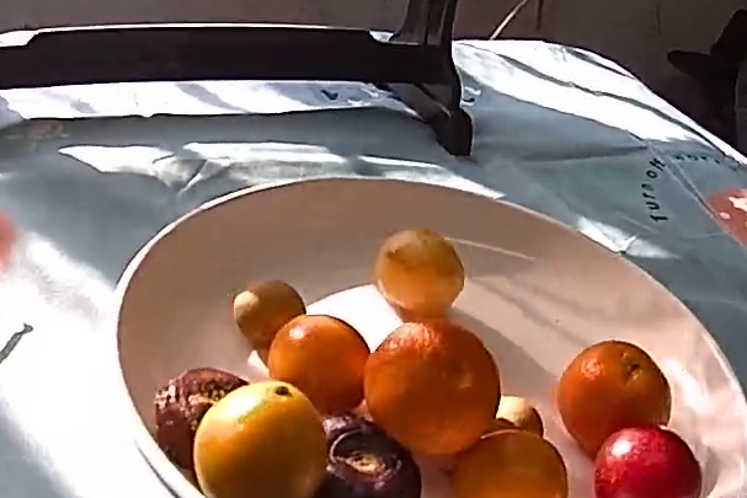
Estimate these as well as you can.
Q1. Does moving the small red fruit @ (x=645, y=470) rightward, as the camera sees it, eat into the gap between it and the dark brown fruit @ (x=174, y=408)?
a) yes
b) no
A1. b)

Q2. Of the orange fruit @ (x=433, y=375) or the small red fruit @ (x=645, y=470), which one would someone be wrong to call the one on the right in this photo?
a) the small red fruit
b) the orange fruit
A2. b)

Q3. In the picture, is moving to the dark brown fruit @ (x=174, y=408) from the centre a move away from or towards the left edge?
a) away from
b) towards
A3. b)

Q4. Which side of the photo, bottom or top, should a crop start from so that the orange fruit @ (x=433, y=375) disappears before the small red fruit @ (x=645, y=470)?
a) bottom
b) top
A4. b)

